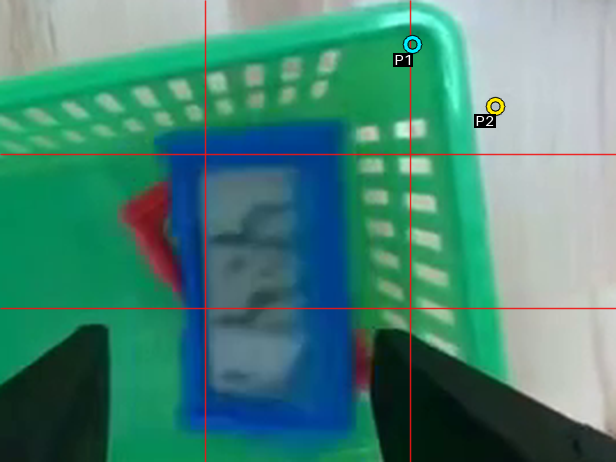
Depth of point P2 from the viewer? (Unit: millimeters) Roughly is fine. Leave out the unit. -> 189
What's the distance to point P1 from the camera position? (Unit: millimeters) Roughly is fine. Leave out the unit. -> 131
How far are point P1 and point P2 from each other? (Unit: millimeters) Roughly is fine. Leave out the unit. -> 64
